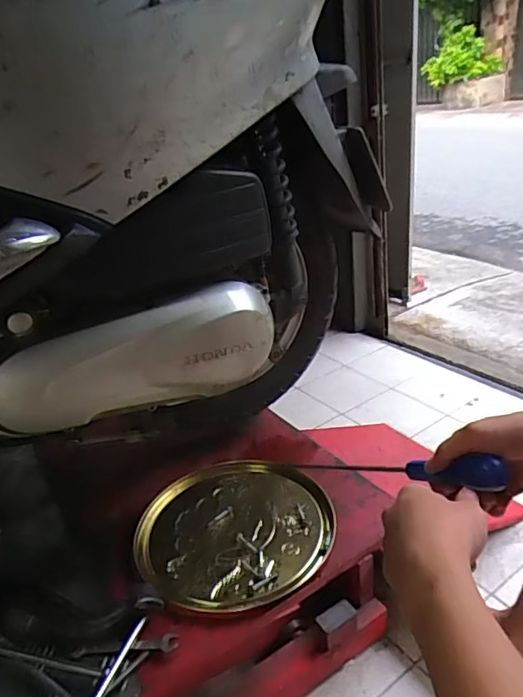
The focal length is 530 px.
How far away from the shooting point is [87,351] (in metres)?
0.55

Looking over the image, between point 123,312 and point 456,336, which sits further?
point 456,336

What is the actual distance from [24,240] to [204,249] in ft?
0.67

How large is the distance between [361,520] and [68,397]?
403 millimetres

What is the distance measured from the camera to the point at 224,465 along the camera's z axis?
0.83 m

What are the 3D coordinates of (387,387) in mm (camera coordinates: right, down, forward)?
(373, 116, 1580)

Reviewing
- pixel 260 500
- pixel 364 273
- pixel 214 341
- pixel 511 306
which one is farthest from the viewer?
pixel 511 306

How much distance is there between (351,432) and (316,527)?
0.64 metres

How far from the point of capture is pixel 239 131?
0.55m

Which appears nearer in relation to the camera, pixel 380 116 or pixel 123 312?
pixel 123 312

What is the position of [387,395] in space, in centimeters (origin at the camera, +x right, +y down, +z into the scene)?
(36.4, 13.5, 154.1)

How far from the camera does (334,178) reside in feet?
2.79

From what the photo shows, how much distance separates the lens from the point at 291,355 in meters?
0.88

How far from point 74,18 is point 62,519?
0.65m

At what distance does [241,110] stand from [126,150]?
0.474ft

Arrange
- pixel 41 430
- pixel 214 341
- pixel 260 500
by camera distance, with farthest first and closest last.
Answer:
pixel 260 500, pixel 214 341, pixel 41 430

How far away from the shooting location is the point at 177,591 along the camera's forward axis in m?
0.63

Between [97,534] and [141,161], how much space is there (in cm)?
52.2

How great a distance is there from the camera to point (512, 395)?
4.891 ft

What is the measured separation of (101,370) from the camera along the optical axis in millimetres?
561

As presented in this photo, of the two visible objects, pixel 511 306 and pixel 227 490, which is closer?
pixel 227 490

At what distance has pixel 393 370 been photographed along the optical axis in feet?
5.45

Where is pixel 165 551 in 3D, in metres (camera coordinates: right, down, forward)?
(-0.125, 0.265, 0.690)
